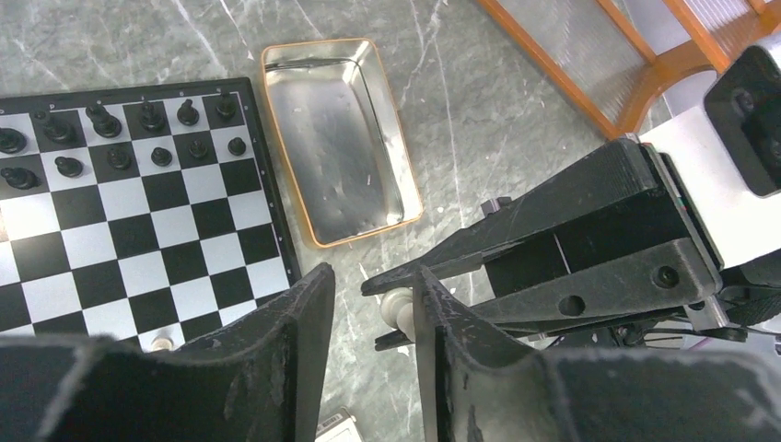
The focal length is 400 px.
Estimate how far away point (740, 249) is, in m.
0.14
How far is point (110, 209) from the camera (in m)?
0.32
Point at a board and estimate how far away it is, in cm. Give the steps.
Pixel: (147, 252)
Opposite edges: (131, 87), (153, 340)
Apparent size = sqrt((153 - 131)^2 + (340 - 87)^2) = 254 px
Actual size: about 21.5 cm
Depth = focal length * actual size / apparent size = 400 * 21.5 / 254 = 33.9 cm
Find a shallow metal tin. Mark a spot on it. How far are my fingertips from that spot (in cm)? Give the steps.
Where the fingertips would meet: at (373, 270), depth: about 14.9 cm
Shallow metal tin: at (326, 89), depth: about 42.0 cm
Forward = object depth - fingertip depth = 42.0 - 14.9 = 27.1 cm
Right of the fingertips: about -6.1 cm
Down from the fingertips: about -15.9 cm
Total distance = sqrt(forward^2 + right^2 + down^2) = sqrt(27.1^2 + (-6.1)^2 + (-15.9)^2) = 32.0 cm
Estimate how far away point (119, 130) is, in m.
0.33
